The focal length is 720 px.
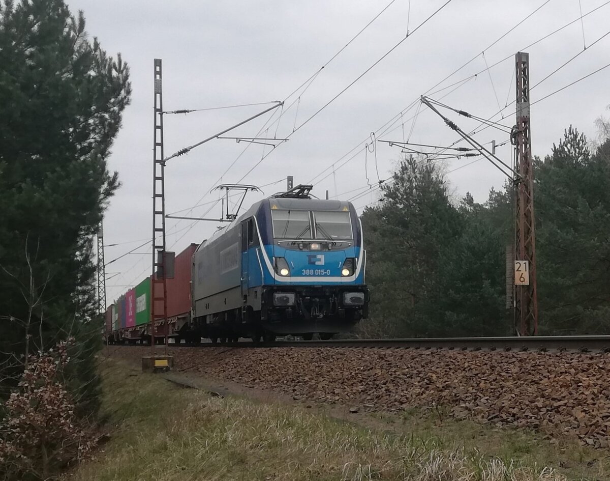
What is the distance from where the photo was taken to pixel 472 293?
32188 mm

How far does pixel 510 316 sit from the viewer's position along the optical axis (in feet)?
106

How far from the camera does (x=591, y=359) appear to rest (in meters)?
8.28

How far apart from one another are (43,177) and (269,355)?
556cm

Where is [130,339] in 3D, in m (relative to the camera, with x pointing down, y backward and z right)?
(6.10, -44.66, -10.79)

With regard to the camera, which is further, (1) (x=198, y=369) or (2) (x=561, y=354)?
(1) (x=198, y=369)

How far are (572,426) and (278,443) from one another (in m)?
2.48

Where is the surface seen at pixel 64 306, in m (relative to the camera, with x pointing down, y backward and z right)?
(1.16, -12.65, -4.21)

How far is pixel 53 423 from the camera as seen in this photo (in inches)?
396

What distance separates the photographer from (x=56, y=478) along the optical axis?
1016cm

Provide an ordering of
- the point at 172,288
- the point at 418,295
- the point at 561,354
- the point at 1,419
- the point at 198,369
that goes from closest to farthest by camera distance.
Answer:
1. the point at 561,354
2. the point at 1,419
3. the point at 198,369
4. the point at 172,288
5. the point at 418,295

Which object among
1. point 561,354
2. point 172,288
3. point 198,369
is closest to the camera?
point 561,354

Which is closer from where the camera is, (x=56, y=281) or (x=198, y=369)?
(x=56, y=281)

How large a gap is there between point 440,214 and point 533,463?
3436 cm

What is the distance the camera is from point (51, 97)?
535 inches

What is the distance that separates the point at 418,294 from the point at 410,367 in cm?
3093

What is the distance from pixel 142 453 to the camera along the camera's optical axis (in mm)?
7383

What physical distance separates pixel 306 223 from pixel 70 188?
6189 millimetres

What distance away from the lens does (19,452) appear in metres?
9.59

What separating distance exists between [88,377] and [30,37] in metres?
6.77

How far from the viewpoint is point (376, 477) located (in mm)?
5031

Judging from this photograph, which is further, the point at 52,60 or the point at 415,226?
the point at 415,226

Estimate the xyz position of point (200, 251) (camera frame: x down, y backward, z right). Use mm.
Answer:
(372, -25156, -3656)
